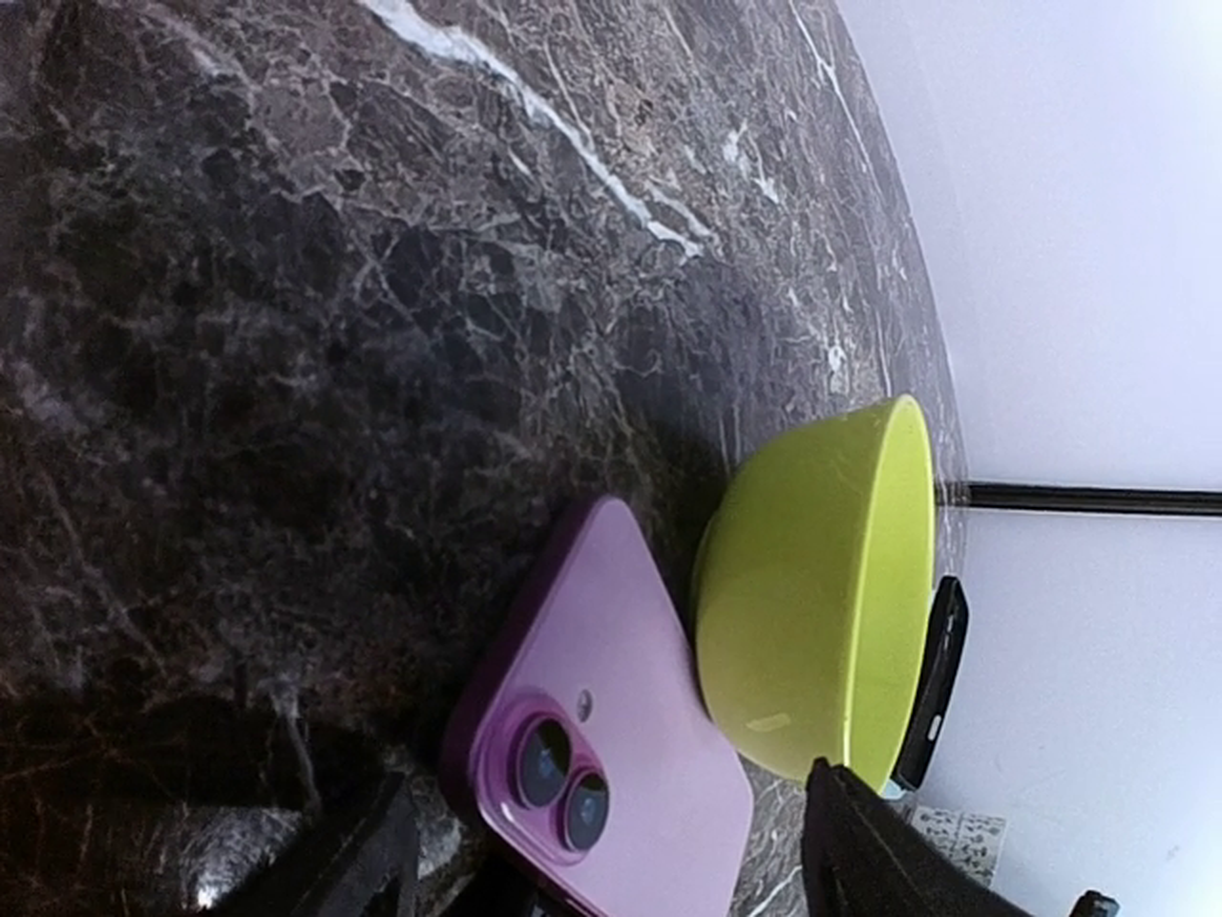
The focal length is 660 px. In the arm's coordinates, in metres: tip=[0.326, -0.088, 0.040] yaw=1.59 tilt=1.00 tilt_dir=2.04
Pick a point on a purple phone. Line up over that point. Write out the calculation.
Purple phone: pixel (594, 747)
Going straight down, the gripper lands at: (562, 791)
Error right in the image ~ 0.015 m
Error up in the image ~ 0.001 m
Image right, in the arm's axes = (cos(yaw), sin(yaw)) = (cos(1.59), sin(1.59)) = (-0.019, 1.000)
Image up, in the arm's axes = (-sin(yaw), cos(yaw)) = (-1.000, -0.019)
Move = error right * image right + error up * image up = 0.015 * (-0.019, 1.000) + 0.001 * (-1.000, -0.019) = (-0.001, 0.015) m
Goal = tip + move = (0.326, -0.088) + (-0.001, 0.015) = (0.325, -0.073) m
Distance to move = sqrt((-0.001)**2 + 0.015**2) = 0.015 m
Lined up before the move (within 0.02 m)? 0.015 < 0.02, so yes
